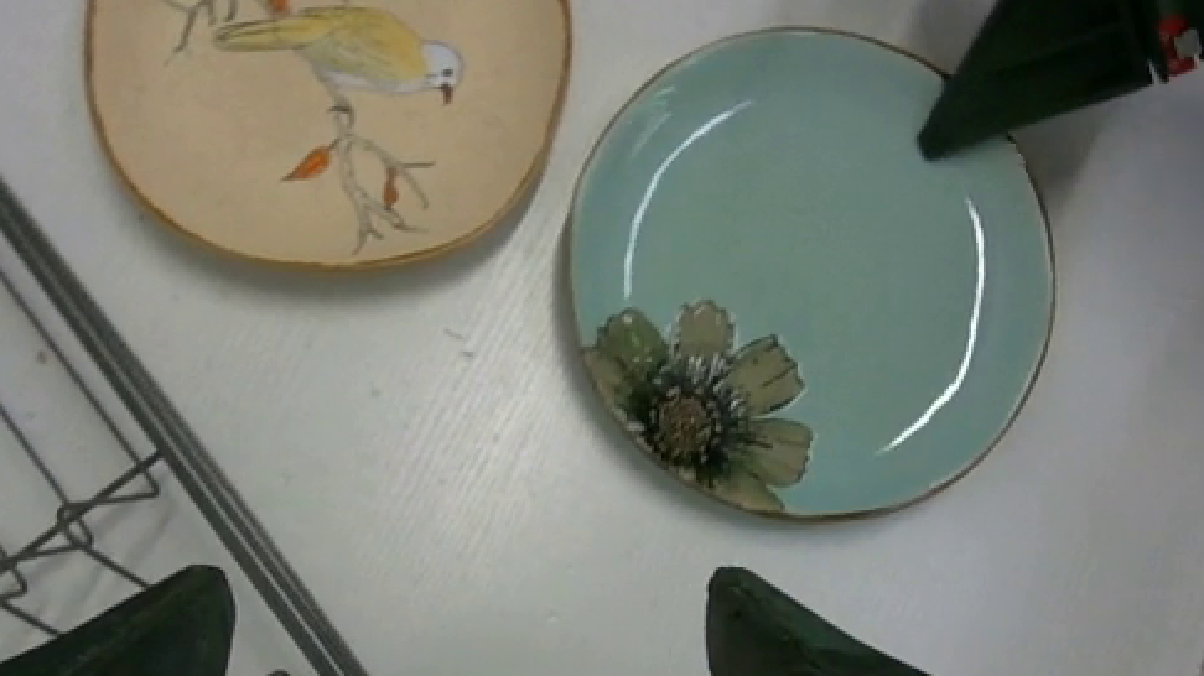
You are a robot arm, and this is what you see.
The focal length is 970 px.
Q1. Which way does the pale aqua plate at column 816, row 308 need to move, left or right, to be horizontally centred in the photo?
A1. Left

Q2. In terms of the image's left and right, which way does the cream floral plate at column 330, row 55 go to reach the pale aqua plate at column 816, row 308?
A2. Right

Q3. Is the pale aqua plate at column 816, row 308 too broad to fit between fingers with a 30cm opening?
A3. No

